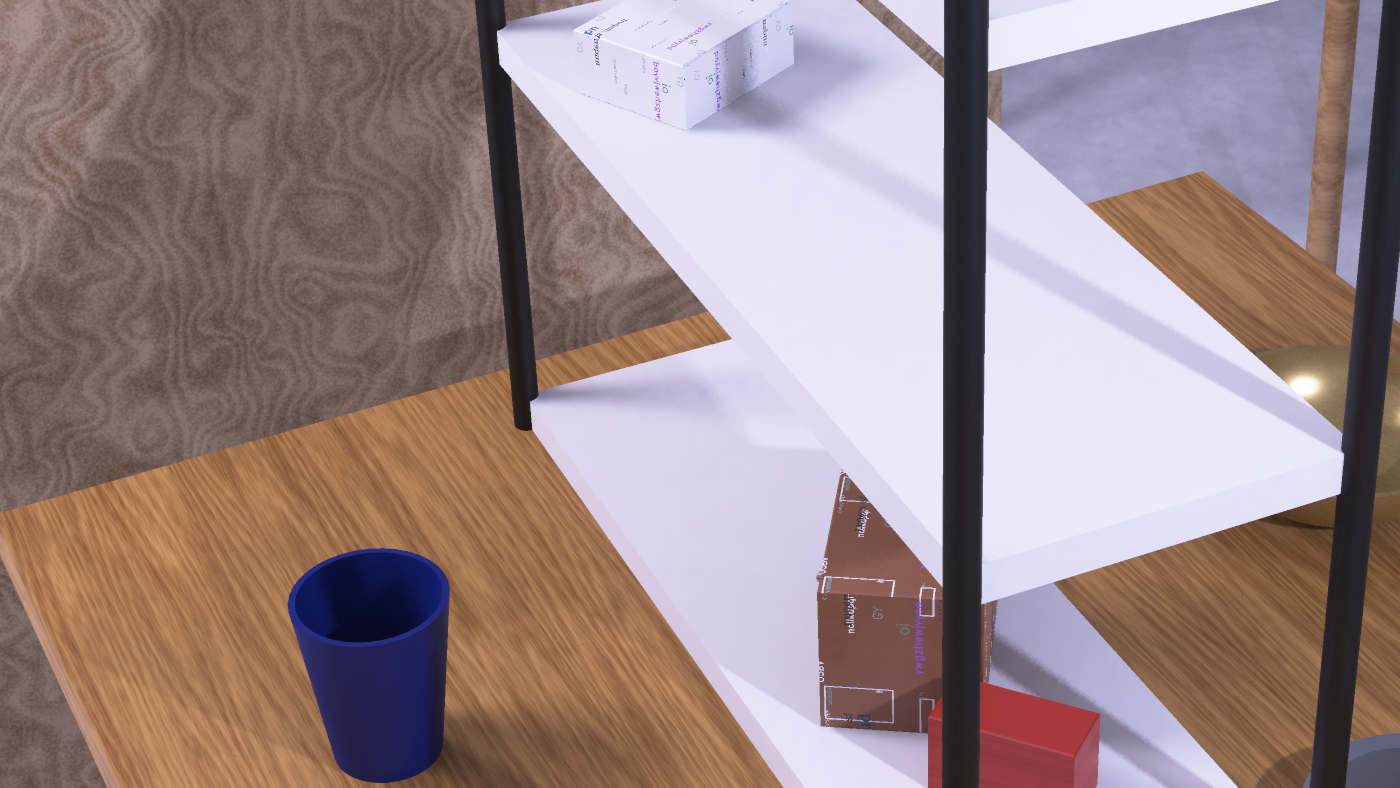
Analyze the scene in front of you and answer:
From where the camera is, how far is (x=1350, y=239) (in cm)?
286.7

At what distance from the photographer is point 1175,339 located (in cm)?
114.1

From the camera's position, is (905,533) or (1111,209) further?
(1111,209)

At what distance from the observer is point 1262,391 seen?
110.9 cm

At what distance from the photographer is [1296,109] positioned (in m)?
3.09

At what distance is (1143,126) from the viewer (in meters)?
3.07

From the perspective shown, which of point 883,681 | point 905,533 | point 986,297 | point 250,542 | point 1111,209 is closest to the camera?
point 905,533

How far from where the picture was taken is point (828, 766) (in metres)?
1.26

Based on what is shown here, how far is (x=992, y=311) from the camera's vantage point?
116.4cm

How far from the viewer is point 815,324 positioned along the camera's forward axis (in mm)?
1161

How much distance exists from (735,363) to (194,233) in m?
0.38

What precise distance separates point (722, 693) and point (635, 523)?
12.1 centimetres

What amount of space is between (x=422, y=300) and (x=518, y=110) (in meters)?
0.13

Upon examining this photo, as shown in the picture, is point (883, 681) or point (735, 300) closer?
point (735, 300)

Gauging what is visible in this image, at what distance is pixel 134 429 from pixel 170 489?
306 mm

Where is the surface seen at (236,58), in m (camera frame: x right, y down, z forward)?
(-0.264, -0.191, 1.685)

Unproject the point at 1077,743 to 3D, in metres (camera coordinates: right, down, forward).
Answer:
(0.153, 0.142, 1.204)
